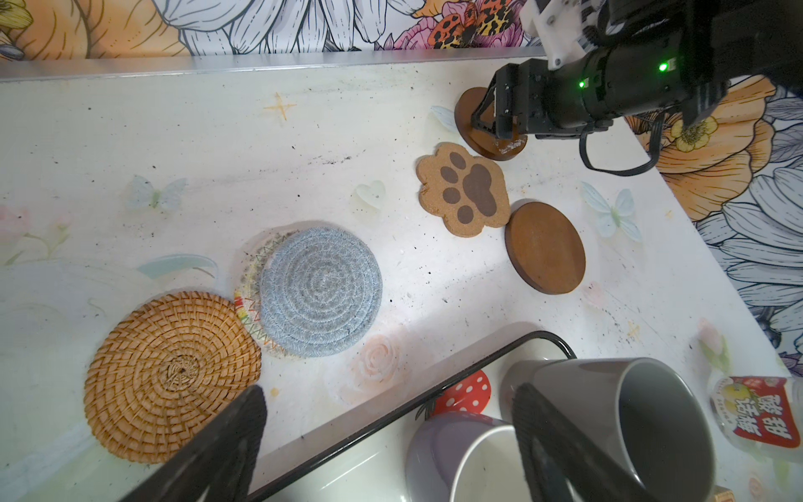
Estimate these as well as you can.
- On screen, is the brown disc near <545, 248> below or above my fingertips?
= Above.
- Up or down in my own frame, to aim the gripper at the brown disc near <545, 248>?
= down
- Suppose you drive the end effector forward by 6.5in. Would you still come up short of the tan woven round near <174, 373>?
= No.
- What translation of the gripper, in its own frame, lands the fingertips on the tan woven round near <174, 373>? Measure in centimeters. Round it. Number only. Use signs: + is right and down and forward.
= [-16, 9, 9]
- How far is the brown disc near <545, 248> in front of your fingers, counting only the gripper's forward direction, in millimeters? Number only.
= 239
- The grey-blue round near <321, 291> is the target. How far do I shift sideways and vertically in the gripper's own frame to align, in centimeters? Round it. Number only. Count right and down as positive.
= [-6, 6]
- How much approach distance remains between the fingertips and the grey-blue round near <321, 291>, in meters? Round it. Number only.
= 0.14
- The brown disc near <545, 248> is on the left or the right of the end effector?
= right
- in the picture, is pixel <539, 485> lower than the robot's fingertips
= Yes.
